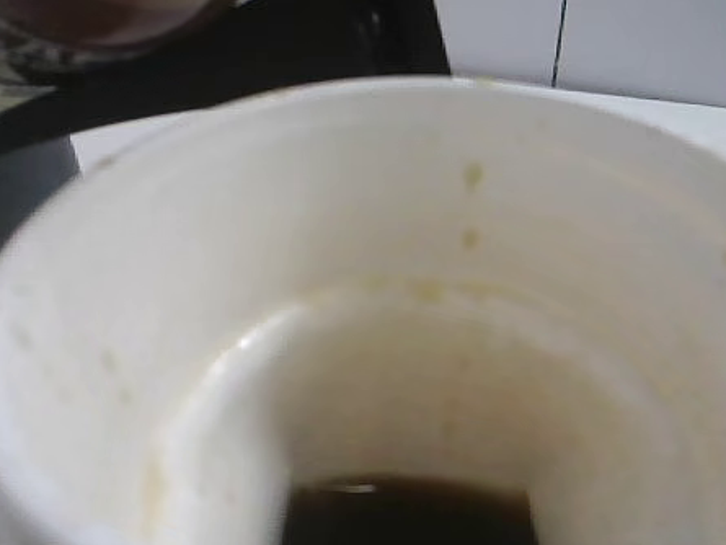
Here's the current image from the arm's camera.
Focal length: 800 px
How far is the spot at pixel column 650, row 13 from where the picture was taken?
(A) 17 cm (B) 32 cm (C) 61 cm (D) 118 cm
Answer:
C
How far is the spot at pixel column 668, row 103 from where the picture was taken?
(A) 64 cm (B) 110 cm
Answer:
A
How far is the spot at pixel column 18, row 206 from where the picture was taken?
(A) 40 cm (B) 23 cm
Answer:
A
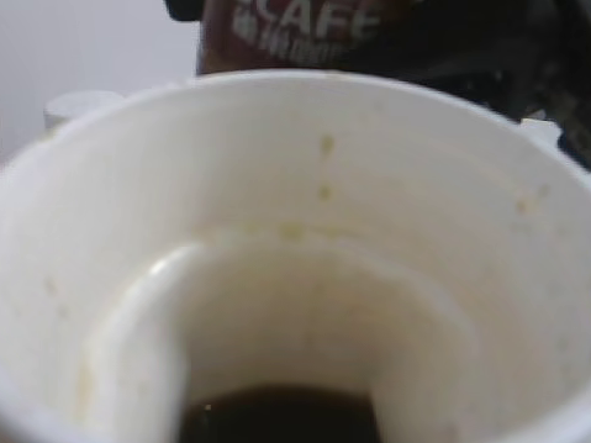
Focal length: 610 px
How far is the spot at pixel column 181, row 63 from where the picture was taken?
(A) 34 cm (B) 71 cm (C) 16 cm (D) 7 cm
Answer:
B
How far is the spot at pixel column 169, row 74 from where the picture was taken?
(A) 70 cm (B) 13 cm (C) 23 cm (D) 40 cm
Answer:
A
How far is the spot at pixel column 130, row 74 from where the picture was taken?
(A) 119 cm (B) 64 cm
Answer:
B
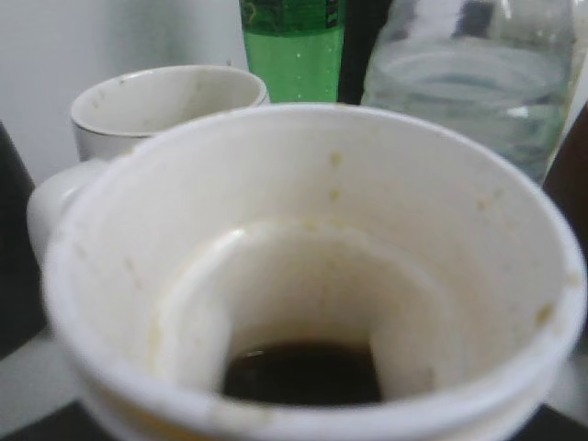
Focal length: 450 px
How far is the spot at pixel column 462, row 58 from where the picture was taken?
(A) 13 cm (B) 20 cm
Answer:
A
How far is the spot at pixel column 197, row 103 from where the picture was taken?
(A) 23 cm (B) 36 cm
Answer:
A
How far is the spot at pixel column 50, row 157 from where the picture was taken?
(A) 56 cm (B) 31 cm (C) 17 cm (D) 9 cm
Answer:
B
